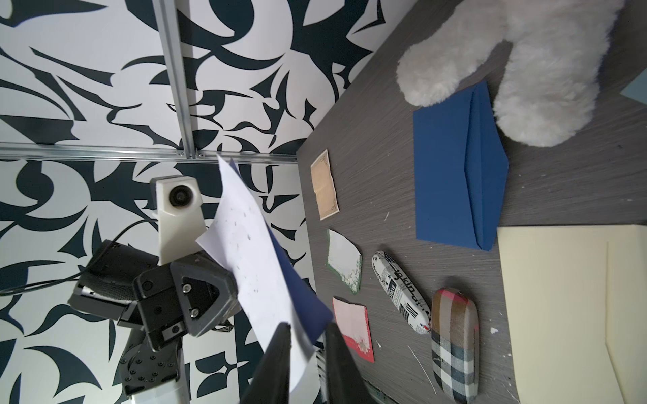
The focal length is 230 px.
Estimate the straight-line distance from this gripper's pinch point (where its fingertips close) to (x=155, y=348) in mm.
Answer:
178

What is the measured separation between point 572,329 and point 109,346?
3.168 ft

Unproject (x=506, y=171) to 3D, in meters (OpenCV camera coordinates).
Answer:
(0.236, -0.037, 0.273)

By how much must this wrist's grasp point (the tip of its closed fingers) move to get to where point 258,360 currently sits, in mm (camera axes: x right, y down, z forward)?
(-184, 456, 692)

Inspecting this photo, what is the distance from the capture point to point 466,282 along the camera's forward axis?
347mm

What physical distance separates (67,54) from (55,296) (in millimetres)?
585

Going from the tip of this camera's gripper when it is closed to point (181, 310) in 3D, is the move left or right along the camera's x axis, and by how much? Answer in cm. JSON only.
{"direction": "left", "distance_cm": 12.1}

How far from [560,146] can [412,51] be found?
0.627ft

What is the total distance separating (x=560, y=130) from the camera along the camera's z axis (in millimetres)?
201

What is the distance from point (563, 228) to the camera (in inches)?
9.77

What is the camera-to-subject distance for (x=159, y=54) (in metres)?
0.458

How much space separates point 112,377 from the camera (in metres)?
0.619

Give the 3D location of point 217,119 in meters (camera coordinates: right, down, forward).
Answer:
(-0.283, -0.238, 0.681)

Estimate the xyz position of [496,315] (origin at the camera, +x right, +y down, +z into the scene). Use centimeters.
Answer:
(25.6, 14.4, 31.2)

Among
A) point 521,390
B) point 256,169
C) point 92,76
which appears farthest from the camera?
point 256,169

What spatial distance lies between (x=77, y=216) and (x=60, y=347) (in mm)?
332

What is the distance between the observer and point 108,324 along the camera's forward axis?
0.641 meters

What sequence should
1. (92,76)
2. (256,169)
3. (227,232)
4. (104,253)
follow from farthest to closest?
(256,169) → (92,76) → (104,253) → (227,232)

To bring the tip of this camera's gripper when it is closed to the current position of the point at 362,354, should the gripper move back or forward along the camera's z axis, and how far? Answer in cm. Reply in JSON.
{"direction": "back", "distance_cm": 2.2}

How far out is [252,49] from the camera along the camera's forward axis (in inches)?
19.05

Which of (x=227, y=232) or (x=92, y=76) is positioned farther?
(x=92, y=76)

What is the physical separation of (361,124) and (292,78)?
206 mm

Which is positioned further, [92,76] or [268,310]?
[92,76]

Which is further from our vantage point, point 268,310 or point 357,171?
point 357,171

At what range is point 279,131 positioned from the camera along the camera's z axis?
78.9 cm

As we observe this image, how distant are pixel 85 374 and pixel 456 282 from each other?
3.018 feet

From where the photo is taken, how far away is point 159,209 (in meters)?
0.210
